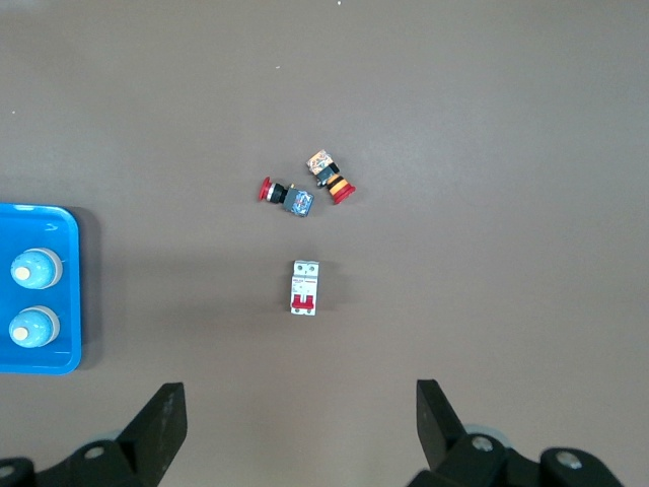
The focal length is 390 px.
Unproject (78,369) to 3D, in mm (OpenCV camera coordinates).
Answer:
(-407, 205, 637)

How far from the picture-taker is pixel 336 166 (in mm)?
573

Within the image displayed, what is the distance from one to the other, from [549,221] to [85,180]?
0.721 meters

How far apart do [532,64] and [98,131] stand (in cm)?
66.0

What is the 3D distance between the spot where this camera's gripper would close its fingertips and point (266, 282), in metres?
0.463

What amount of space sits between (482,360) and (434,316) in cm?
11.0

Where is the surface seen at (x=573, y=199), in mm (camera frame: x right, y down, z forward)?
(381, -71, 602)

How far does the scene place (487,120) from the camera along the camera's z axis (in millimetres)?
588

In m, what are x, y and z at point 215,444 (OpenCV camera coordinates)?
(-0.186, 0.334, 0.652)

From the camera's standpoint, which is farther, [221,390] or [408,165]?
[221,390]

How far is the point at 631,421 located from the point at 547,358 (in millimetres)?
182

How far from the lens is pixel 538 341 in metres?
0.629

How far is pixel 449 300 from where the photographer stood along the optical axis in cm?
62.2

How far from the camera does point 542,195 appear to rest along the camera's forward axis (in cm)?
60.1

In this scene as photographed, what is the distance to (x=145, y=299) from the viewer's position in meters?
0.623

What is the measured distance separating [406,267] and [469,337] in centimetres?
15.5

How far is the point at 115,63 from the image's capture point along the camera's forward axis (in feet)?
1.905

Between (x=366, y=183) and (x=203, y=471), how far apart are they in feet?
1.806

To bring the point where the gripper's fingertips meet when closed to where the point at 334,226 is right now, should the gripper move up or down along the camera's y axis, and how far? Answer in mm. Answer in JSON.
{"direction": "up", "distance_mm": 88}

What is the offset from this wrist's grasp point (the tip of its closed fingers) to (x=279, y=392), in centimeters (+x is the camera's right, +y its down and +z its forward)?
(-6.7, 18.1, 47.7)

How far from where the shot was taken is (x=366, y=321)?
62.6 centimetres

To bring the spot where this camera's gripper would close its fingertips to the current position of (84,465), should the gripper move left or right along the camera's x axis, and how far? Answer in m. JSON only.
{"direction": "left", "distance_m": 0.051}

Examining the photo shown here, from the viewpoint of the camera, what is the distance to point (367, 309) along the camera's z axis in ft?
2.047

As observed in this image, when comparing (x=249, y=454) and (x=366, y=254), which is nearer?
(x=366, y=254)
